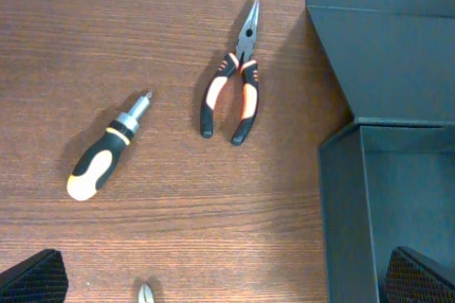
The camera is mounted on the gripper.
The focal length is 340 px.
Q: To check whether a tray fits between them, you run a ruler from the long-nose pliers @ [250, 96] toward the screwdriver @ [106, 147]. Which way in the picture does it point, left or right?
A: Left.
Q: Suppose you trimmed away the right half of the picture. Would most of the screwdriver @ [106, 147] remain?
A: Yes.
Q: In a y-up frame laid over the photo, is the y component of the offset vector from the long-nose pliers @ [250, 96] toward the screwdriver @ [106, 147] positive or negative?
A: Negative.
